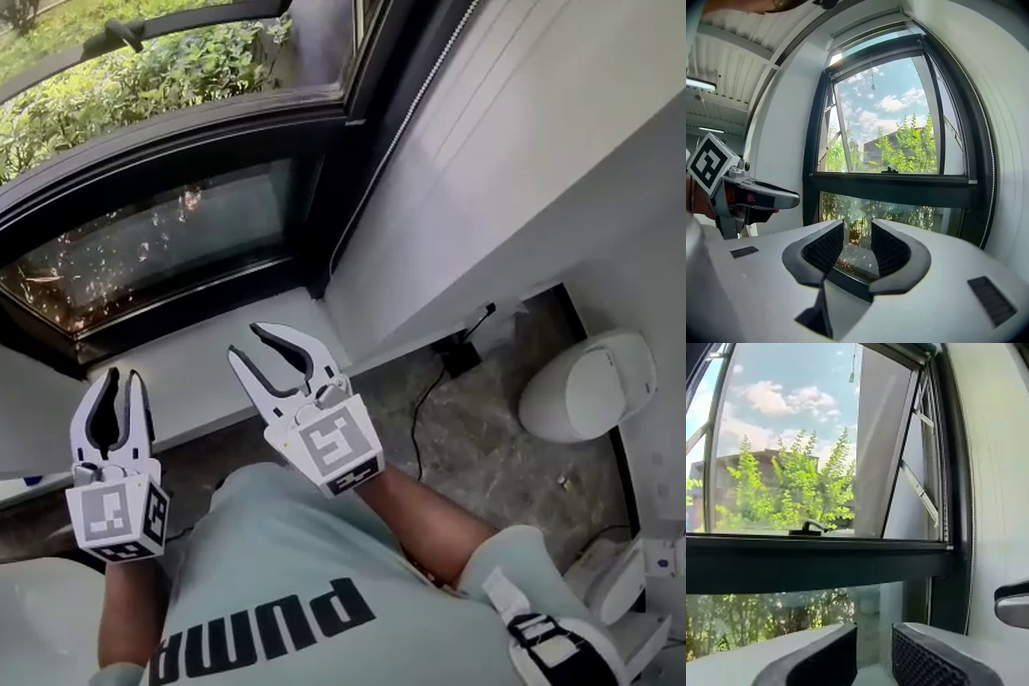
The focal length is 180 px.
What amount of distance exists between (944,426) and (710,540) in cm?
69.5

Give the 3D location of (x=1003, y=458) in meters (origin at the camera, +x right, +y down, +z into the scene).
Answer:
(0.393, -0.165, 0.404)

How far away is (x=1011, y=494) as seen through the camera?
377mm

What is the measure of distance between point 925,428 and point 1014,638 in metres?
0.708

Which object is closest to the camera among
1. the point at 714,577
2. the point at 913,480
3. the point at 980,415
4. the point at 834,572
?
the point at 714,577

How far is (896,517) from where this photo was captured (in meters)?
0.734

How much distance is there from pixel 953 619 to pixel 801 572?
1.551 ft

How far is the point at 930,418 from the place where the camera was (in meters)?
0.579

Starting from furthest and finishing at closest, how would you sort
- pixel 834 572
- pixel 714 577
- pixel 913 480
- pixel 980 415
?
pixel 913 480 → pixel 980 415 → pixel 834 572 → pixel 714 577

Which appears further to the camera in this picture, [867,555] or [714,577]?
[867,555]

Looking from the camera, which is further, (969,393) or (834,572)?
(969,393)

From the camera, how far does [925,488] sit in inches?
23.02

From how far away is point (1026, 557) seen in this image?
32.3 cm

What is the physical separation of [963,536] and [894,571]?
0.249 metres

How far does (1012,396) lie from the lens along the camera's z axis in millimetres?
370

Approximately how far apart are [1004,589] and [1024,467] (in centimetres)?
38.5

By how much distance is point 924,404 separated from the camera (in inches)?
24.01

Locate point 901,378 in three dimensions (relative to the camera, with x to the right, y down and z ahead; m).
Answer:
(0.168, -0.577, 0.667)

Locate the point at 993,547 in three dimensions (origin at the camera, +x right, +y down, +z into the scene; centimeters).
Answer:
(36.8, 8.3, 40.8)

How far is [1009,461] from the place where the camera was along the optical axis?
0.388 meters

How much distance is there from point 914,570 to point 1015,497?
329 millimetres

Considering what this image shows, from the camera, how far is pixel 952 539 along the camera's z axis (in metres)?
0.495

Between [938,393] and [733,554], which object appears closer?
[733,554]
